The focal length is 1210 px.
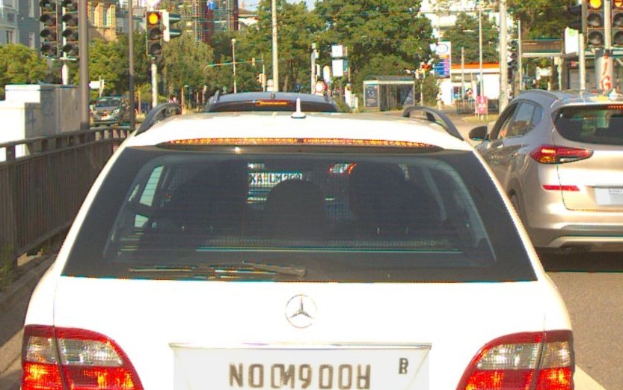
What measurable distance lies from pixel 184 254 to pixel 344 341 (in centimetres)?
54

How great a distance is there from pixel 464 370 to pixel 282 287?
0.54m

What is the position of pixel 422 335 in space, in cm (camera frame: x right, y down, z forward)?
(30, 36, 332)

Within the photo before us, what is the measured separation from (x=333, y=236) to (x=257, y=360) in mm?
397

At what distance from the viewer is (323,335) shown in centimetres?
329

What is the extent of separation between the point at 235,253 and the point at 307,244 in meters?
0.24

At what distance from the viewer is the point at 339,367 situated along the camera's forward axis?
364cm

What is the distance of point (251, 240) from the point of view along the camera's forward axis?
3.80m

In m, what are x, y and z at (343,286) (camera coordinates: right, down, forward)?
(0.09, 0.24, 3.32)

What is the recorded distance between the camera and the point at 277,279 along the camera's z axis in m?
3.38

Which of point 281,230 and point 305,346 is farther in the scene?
point 281,230

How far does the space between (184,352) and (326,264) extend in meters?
0.45

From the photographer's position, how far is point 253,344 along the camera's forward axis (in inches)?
124

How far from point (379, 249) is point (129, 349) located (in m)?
0.73

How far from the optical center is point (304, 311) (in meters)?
3.30

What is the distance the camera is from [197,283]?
3306 millimetres

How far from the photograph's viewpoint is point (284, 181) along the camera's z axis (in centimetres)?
349

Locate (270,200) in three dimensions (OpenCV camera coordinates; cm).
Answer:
(-12, 1, 354)

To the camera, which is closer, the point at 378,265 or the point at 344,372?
the point at 344,372

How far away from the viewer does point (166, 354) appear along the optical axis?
10.8 ft

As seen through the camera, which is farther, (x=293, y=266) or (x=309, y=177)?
(x=309, y=177)
